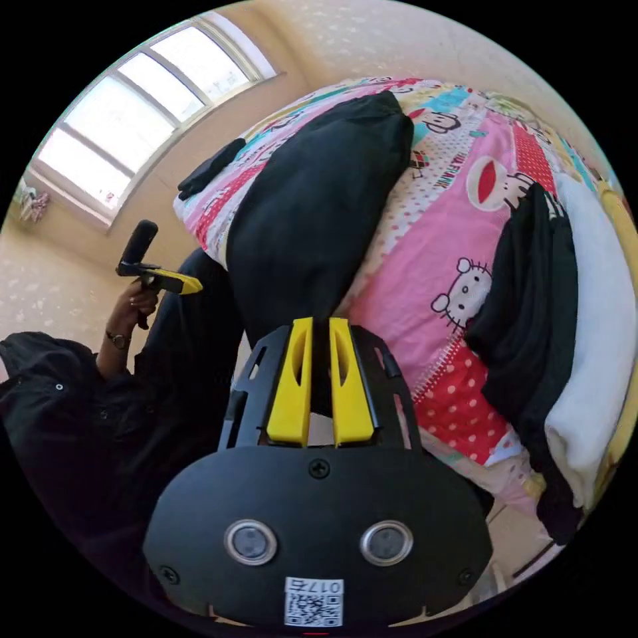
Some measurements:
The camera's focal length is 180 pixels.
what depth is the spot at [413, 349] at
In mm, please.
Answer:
169
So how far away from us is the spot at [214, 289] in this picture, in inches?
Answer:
15
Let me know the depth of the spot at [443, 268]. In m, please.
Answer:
0.18
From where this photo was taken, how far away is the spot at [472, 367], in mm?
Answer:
144
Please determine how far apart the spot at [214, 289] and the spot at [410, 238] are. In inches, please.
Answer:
16
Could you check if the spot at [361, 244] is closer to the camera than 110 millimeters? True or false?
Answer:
false
